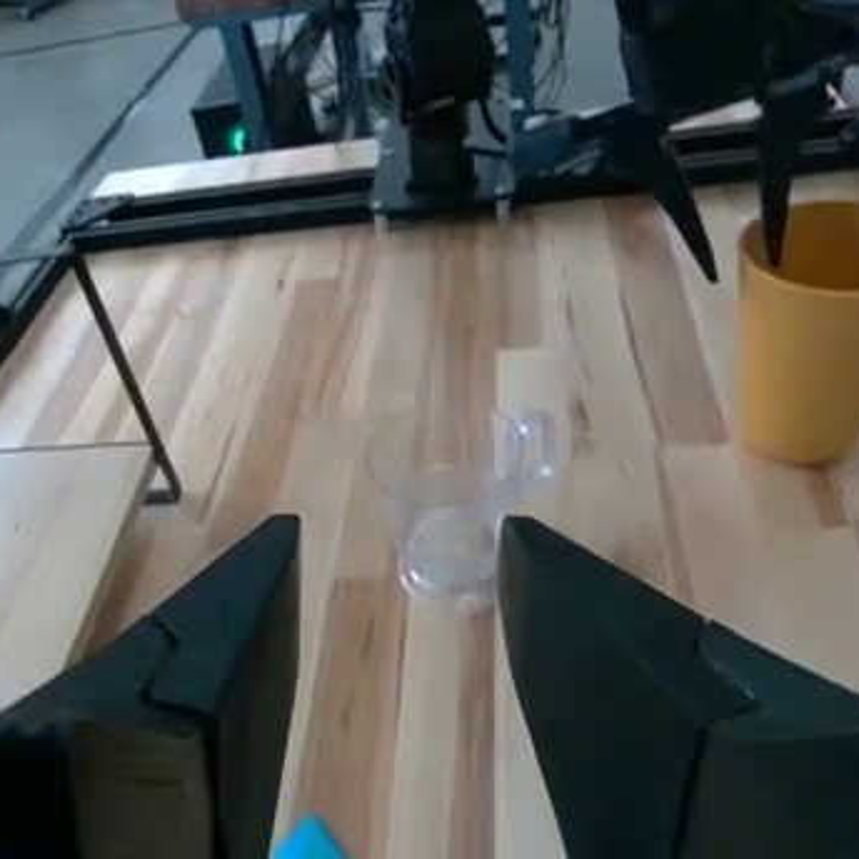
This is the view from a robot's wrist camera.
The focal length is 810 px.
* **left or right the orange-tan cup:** right
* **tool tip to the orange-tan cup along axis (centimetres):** 26.8
